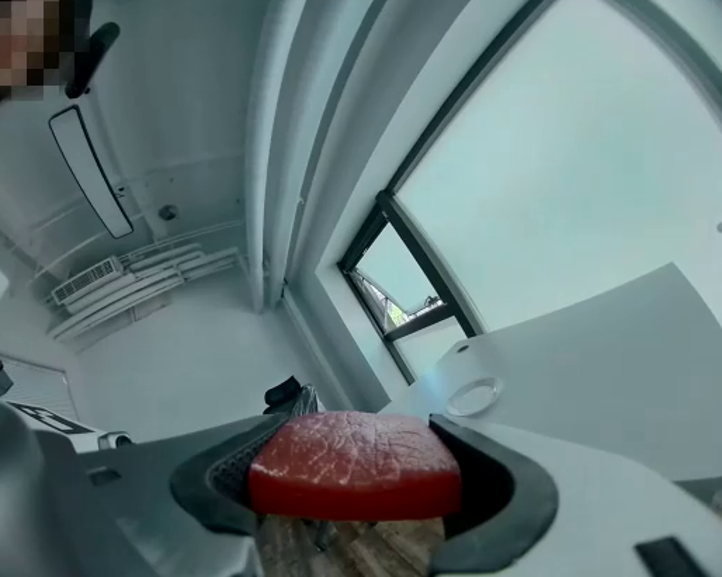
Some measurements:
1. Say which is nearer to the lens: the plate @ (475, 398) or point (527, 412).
Point (527, 412)
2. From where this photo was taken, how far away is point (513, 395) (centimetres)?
36.2 cm
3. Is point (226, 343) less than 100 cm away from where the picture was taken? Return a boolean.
False
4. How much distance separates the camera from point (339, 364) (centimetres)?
237.4 cm
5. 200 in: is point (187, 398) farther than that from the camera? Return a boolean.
False
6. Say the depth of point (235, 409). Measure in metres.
1.998 m
